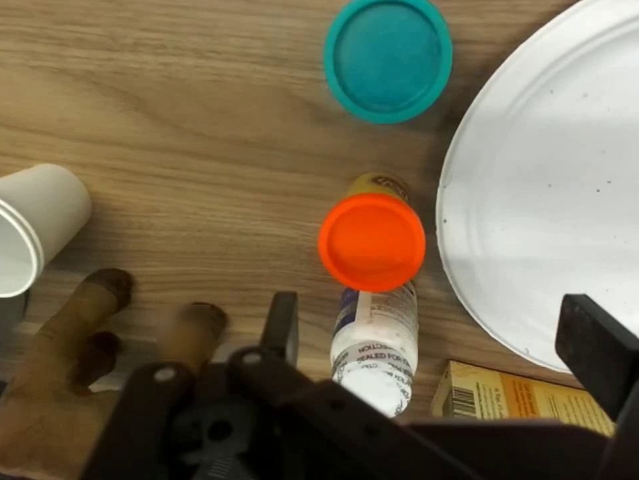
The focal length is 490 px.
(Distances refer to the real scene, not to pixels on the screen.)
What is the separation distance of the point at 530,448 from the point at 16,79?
12.31 inches

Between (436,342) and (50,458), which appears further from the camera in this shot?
(436,342)

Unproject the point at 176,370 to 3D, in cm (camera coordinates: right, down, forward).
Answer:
(-3.2, 2.9, 10.9)

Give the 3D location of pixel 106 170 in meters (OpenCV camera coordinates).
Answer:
(-0.128, -0.042, 0.300)

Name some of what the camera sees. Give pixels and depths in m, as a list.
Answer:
- white-capped bottle [379, 346]: 0.232 m
- teal-lidded tub [388, 59]: 0.196 m
- white plate [488, 221]: 0.266 m
- orange-lidded tub [373, 241]: 0.232 m

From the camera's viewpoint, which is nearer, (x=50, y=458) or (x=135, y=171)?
(x=50, y=458)

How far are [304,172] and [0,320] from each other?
0.247m

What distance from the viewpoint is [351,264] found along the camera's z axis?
0.788 feet

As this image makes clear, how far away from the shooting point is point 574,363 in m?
0.146

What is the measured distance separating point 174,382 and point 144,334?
273 millimetres

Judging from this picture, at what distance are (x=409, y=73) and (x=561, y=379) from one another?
0.758ft

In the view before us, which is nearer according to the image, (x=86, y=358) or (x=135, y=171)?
(x=135, y=171)

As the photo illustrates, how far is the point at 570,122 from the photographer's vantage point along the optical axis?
240 mm

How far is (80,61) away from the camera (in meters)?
0.271

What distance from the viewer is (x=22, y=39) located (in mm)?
271

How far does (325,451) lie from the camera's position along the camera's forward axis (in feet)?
0.276

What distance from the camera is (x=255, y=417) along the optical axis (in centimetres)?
10.8

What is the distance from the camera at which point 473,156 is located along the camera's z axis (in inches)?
9.48
